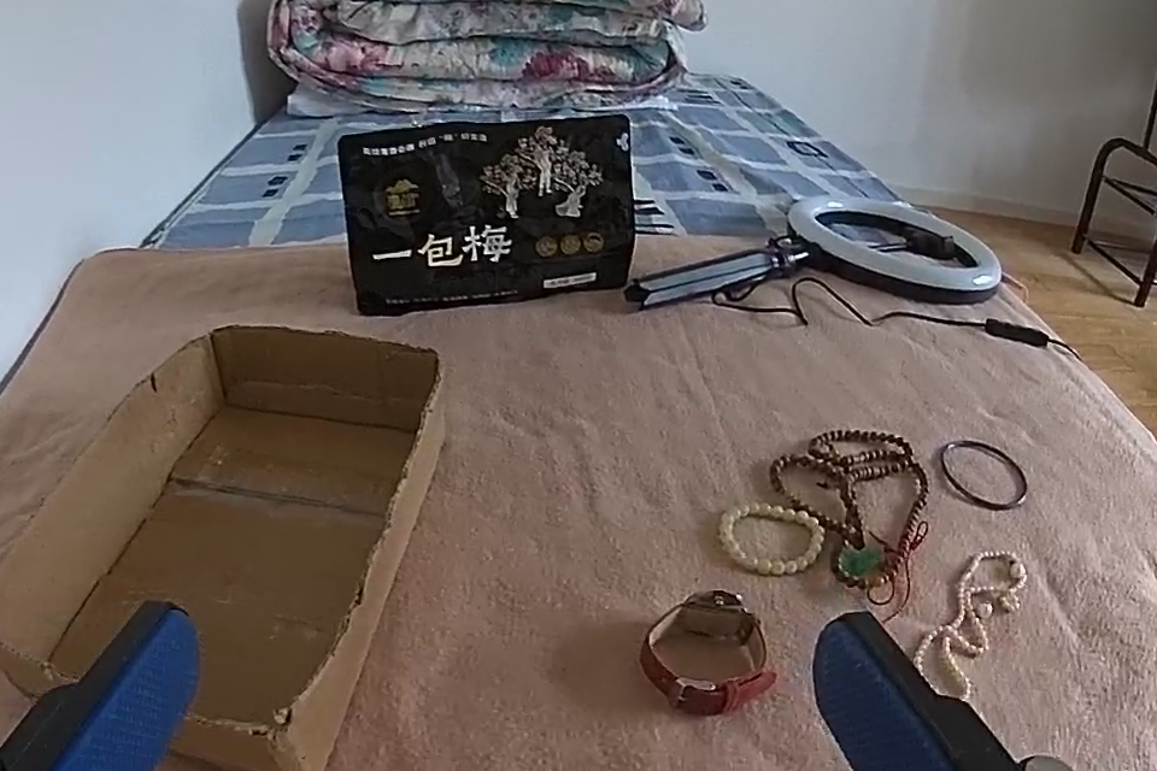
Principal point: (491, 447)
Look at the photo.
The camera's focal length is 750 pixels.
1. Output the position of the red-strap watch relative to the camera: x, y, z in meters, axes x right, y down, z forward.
(0.103, 0.114, 0.343)
